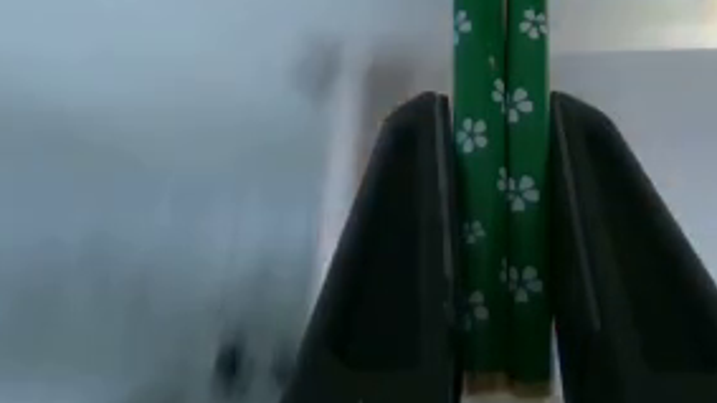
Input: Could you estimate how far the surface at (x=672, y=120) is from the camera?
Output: It's 0.552 metres away.
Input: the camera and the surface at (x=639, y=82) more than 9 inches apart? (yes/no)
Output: Yes
